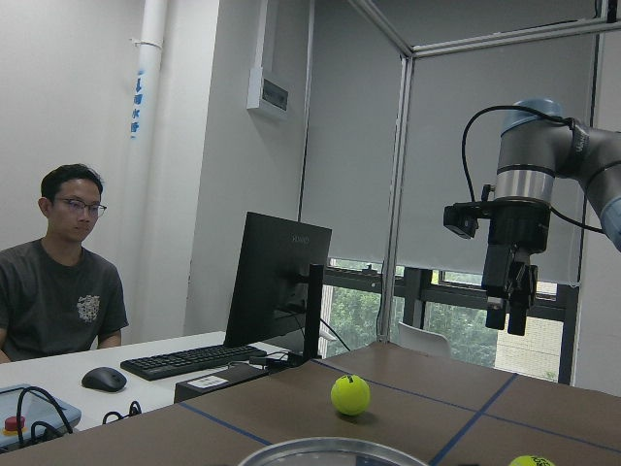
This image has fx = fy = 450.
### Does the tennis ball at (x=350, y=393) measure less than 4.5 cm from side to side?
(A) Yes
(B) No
B

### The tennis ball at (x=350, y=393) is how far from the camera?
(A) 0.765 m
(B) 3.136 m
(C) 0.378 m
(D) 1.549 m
A

